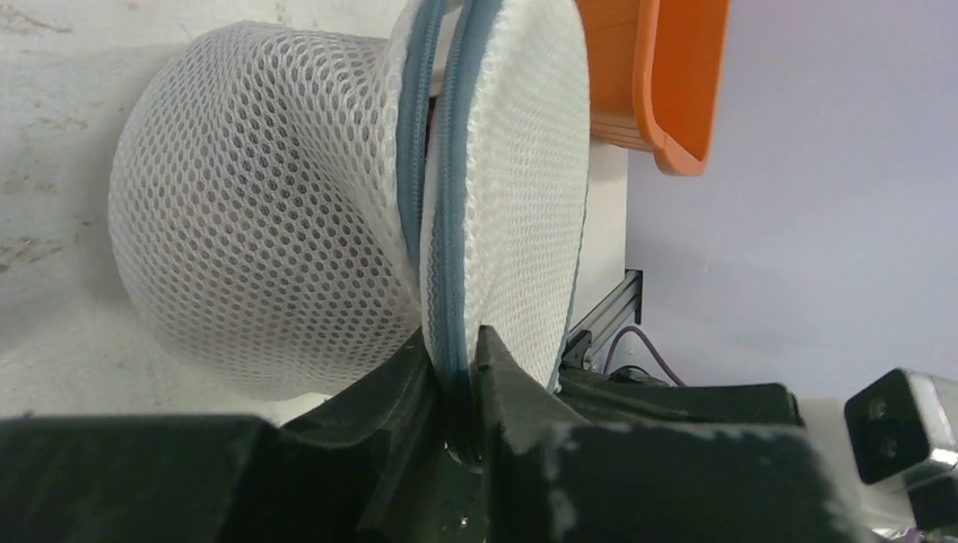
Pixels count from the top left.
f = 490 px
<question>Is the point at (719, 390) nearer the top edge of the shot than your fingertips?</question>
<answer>No</answer>
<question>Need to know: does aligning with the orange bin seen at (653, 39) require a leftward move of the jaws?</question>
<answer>No</answer>
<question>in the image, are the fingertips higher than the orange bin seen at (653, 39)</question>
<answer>No</answer>
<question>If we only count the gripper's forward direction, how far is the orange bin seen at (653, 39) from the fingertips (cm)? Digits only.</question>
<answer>28</answer>
